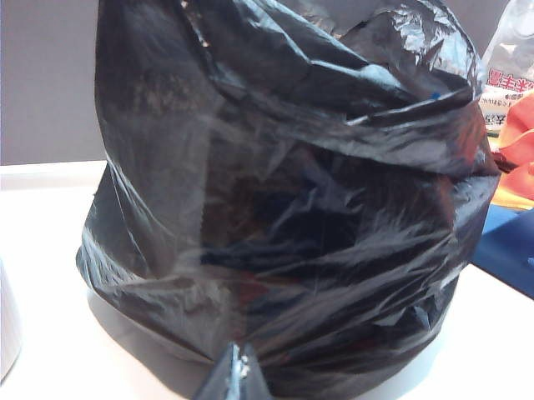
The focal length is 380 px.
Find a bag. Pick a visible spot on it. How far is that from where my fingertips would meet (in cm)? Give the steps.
Where the fingertips would meet: pixel (236, 346), depth ~ 9.6 cm
Bag: pixel (299, 181), depth ~ 18.1 cm
Forward = object depth - fingertip depth = 18.1 - 9.6 = 8.5 cm
Right of the fingertips ~ 2.2 cm
Down from the fingertips ~ -4.6 cm
Total distance = sqrt(forward**2 + right**2 + down**2) = sqrt(8.5**2 + 2.2**2 + (-4.6)**2) = 9.9 cm
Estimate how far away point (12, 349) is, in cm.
31.7
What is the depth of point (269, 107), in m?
0.155
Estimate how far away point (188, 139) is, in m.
0.179
